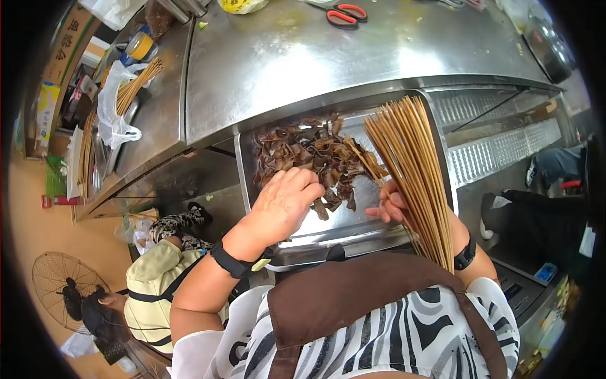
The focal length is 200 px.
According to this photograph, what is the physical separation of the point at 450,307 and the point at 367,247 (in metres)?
0.20

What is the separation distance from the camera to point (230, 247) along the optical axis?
254 mm

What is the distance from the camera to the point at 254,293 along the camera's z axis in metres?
0.27

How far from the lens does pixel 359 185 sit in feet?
1.17

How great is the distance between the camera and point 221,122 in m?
0.31

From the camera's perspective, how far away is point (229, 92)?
1.009ft

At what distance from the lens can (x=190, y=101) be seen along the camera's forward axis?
0.33 meters

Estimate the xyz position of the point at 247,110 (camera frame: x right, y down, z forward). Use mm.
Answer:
(-94, -121, 298)

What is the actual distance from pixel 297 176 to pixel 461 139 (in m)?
1.17

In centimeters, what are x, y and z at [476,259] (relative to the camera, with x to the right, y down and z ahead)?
(28.9, 12.9, 20.9)

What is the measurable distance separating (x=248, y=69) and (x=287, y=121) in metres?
0.13

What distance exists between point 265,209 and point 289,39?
1.001 feet

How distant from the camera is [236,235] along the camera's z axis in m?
0.26

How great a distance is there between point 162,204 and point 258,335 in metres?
1.45

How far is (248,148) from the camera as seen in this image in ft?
1.22

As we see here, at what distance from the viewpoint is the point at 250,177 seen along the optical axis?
0.36 meters

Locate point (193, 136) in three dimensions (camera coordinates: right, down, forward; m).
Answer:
(-0.211, -0.089, 0.320)
